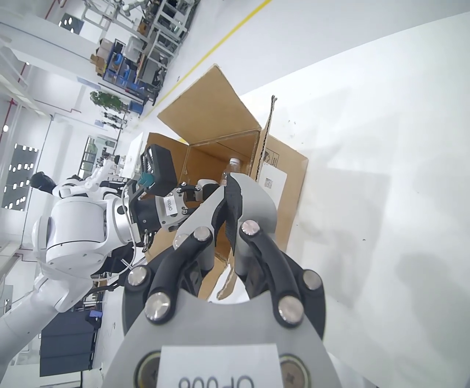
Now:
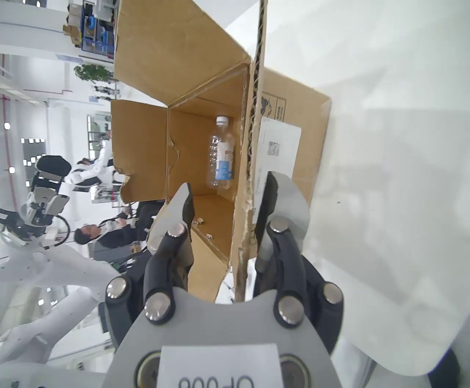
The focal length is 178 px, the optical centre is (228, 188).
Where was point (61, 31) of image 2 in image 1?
[88, 59]
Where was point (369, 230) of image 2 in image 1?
[393, 266]
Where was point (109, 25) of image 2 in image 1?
[134, 65]
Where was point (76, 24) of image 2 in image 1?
[104, 57]
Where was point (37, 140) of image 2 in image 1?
[31, 149]
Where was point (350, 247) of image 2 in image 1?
[375, 282]
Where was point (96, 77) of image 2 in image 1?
[108, 105]
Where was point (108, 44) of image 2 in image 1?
[129, 80]
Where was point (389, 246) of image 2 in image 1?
[412, 280]
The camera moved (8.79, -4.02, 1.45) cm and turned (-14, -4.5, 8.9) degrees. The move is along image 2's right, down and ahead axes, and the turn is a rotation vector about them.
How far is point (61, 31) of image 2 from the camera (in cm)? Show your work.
In image 1: (88, 59)
Lens distortion: too large to triangulate
Estimated depth ≈ 454.9 cm
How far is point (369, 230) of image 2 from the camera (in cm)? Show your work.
In image 1: (393, 266)
Lens distortion: too large to triangulate
Estimated depth ≈ 22.3 cm
